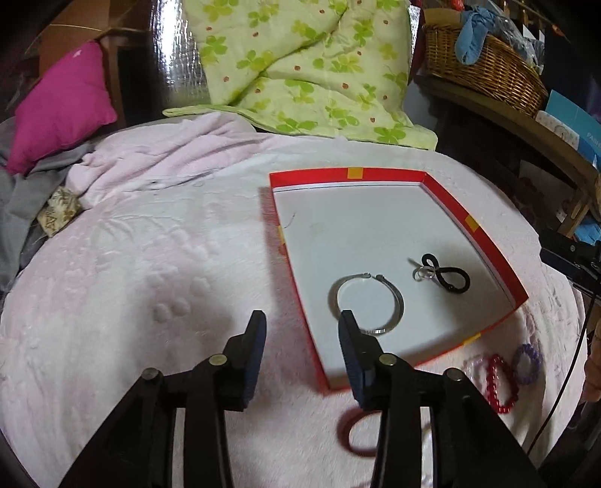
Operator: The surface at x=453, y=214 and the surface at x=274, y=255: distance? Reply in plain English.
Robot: Going straight from the surface at x=453, y=214 to the surface at x=274, y=255 covers 27.3 cm.
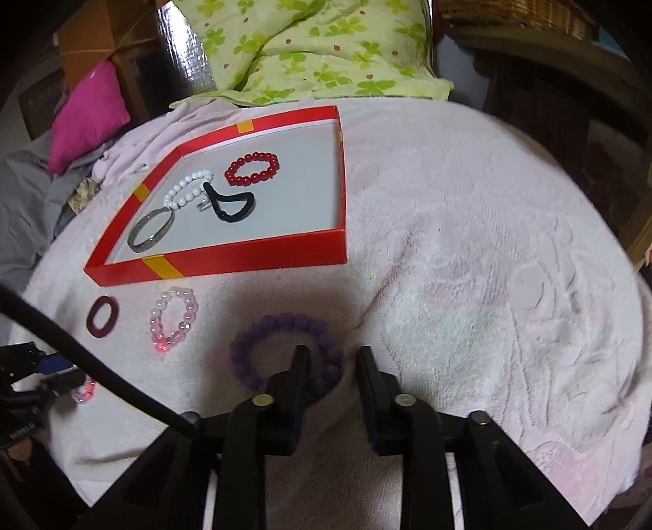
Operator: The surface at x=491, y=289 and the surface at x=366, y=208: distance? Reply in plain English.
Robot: Going straight from the surface at x=491, y=289 to the surface at x=366, y=208 covers 11.3 cm.
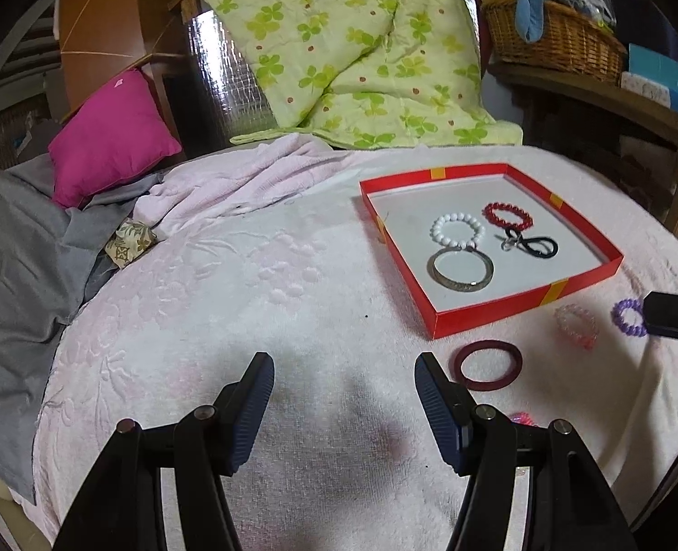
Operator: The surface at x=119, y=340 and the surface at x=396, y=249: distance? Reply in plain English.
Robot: Going straight from the surface at x=119, y=340 to the surface at x=396, y=249 covers 34.9 cm.
